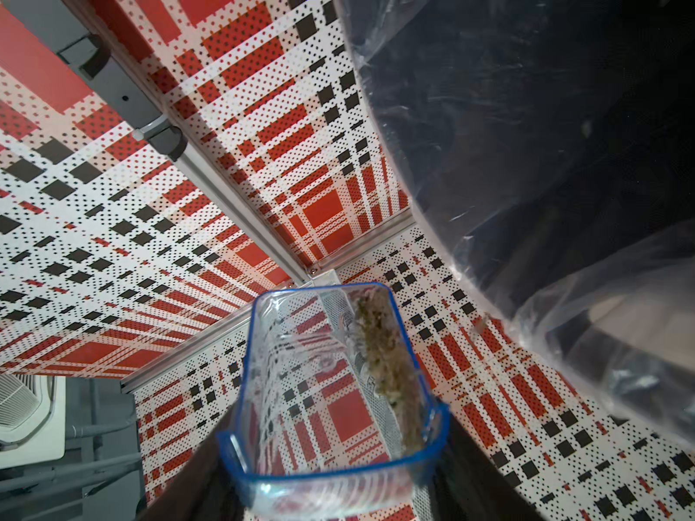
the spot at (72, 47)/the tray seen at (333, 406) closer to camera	the tray seen at (333, 406)
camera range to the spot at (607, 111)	17 centimetres
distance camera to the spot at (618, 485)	49 centimetres
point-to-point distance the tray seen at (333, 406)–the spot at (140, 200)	37 centimetres
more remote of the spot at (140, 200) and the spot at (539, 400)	the spot at (539, 400)
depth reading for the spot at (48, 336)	44 centimetres
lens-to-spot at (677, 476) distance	48 centimetres
